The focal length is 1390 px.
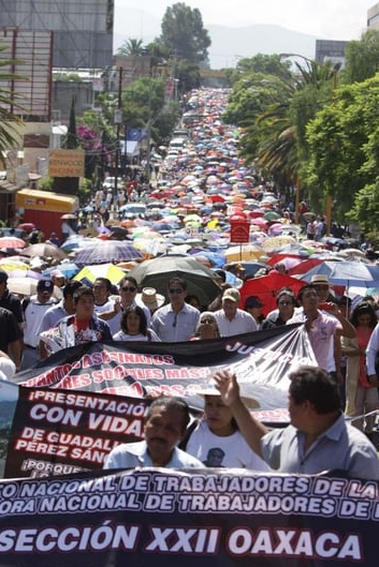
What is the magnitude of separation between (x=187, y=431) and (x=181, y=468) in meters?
2.09

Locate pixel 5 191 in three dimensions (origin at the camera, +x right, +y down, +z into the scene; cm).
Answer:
(-797, -401, 6027)

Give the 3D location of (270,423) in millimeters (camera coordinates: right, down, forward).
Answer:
(450, 786, 7735)

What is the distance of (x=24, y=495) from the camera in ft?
17.3

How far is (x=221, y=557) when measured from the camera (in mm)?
4913

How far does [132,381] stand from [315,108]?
52373 mm

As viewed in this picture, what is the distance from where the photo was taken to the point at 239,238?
32.7 m

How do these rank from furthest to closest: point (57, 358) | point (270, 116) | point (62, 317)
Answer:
point (270, 116) → point (62, 317) → point (57, 358)

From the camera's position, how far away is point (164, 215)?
69.1 meters

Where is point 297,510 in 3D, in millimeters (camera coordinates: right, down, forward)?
(389, 816, 4957)

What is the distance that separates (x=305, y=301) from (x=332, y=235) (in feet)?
146

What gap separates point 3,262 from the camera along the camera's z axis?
21.1 metres

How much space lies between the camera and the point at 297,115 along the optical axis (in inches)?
2402

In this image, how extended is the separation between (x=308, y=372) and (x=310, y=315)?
246 inches

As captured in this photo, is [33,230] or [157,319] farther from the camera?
[33,230]

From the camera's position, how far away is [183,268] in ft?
59.3

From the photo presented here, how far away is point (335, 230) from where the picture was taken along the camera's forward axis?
56.1m

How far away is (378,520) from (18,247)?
29238 mm

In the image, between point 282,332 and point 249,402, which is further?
point 282,332

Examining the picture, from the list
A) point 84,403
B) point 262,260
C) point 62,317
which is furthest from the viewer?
point 262,260

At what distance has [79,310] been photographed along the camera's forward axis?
1088 cm

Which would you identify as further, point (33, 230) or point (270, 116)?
point (270, 116)

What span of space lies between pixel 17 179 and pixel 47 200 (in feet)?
11.1
